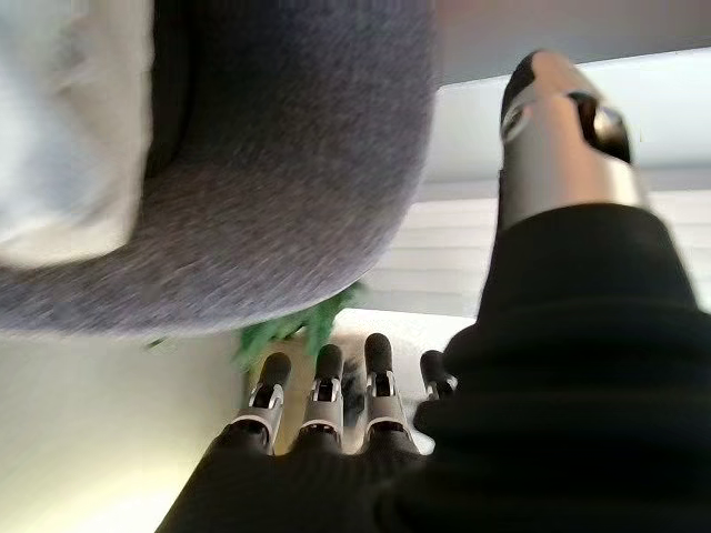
Operator: Which would the camera see as farther away: the spot at pixel column 473, row 290 or the spot at pixel column 532, row 41?
Robot: the spot at pixel column 473, row 290
Operator: From the camera, how far is the spot at pixel column 361, row 332? A rough figure will do.
Robot: around 56 inches
Operator: Find the distance between the spot at pixel column 403, row 239 and the camera. A rough figure will do.
Robot: around 49 inches
Operator: How far back from the lens is the spot at pixel column 442, row 66? A rough figure will do.
Robot: around 21 inches
Operator: Is the spot at pixel column 511, row 52 at less than 30 inches from the camera? (Y/N)
Robot: Y
Operator: If I drew a straight line from the spot at pixel column 511, row 52 to the spot at pixel column 442, row 66, how long would it be? A rough figure will do.
Robot: around 4 inches
